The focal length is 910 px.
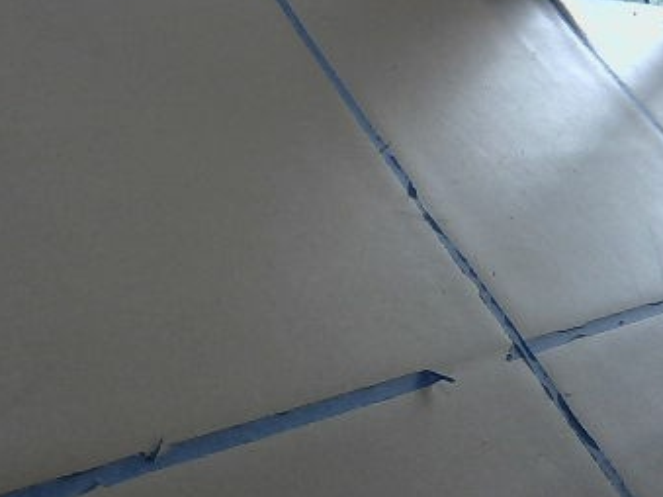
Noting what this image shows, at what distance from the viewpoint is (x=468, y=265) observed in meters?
0.61

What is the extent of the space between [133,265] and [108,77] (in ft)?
0.49

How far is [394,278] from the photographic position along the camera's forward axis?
1.844ft

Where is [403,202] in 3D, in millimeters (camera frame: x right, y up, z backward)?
(49, 31, -620)

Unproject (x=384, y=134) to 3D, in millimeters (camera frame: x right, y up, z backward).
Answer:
(39, 84, -668)

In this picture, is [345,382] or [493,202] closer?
[345,382]

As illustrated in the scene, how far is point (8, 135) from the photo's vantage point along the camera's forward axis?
0.49m

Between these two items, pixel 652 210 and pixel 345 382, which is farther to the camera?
pixel 652 210

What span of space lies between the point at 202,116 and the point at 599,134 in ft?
1.39

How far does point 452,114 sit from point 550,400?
0.887 feet

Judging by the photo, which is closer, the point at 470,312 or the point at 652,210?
the point at 470,312

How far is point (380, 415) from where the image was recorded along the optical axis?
1.581 ft

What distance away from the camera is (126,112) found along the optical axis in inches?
21.46

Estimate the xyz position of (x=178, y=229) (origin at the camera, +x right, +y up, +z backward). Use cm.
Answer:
(-8.4, 1.0, -50.2)

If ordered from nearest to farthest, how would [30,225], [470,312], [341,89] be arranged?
1. [30,225]
2. [470,312]
3. [341,89]

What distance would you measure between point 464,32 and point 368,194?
30.9cm

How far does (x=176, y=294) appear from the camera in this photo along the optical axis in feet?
1.54

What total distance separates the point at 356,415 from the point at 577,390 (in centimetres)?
17.6

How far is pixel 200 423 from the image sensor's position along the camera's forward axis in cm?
42.6

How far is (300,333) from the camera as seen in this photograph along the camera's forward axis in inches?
19.44

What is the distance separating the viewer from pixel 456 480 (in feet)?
1.56

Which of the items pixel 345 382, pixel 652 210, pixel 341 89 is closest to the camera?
pixel 345 382

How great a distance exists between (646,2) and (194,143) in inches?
33.04
